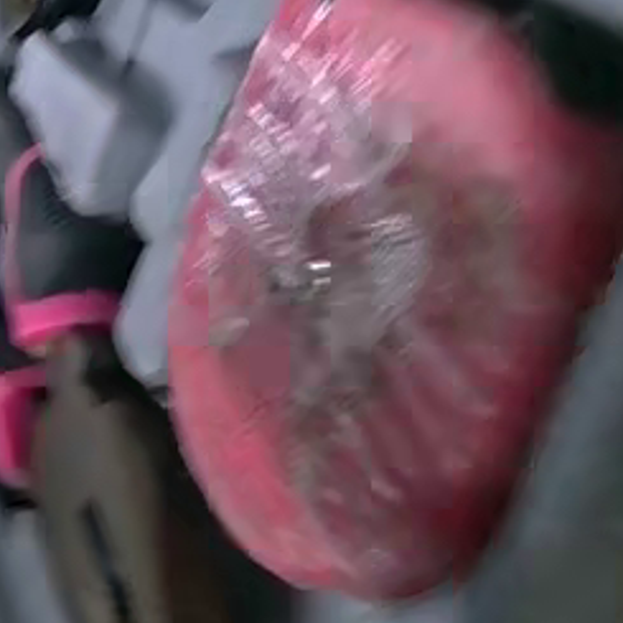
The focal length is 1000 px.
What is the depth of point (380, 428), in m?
0.09
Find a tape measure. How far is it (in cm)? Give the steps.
Position in the image: (400, 263)
Endpoints: (257, 557), (497, 18)
Apparent size = sqrt((497 - 257)**2 + (557 - 18)**2) = 590 px
Real size ~ 5.7 cm
Distance = focal length * real size / apparent size = 1000 * 5.7 / 590 = 9.7 cm
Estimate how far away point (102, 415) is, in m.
0.14
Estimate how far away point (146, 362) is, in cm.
14.1
